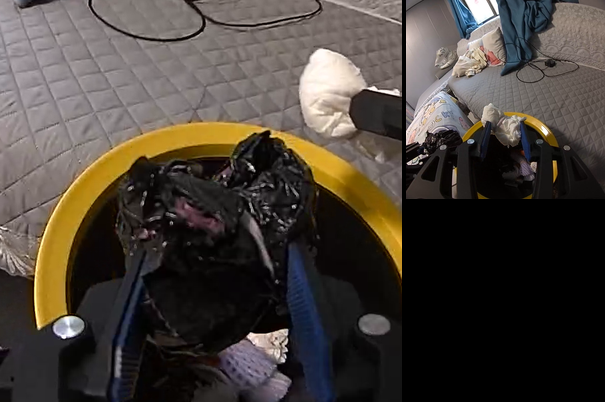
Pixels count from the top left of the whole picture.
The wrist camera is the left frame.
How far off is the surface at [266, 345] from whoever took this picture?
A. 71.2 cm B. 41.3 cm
B.
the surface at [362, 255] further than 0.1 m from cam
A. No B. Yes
B.
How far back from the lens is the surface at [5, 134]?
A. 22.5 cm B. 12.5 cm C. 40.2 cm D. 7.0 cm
C.
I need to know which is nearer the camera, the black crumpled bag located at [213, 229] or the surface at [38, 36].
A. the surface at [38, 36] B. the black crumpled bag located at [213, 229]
B.
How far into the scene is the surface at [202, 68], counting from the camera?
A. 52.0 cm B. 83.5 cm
A.
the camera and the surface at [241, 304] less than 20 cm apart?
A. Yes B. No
A.
